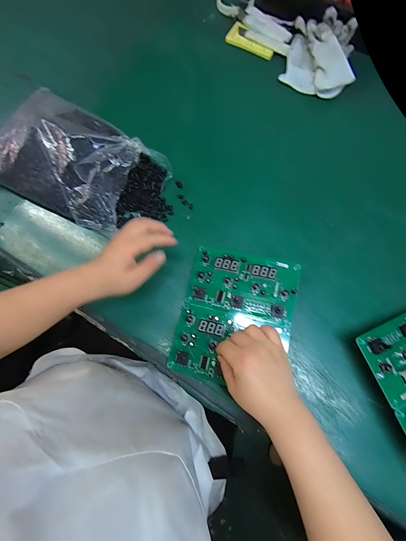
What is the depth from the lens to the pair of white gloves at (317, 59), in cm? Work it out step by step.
Edges: (329, 8), (329, 99)
Actual size parallel to the image plane ≈ 18.6 cm
Size in pixels = 99 - 8 = 91 px
Focal length ≈ 240 px
Distance from the camera = focal length · actual size / size in pixels = 240 · 18.6 / 91 = 49.1 cm
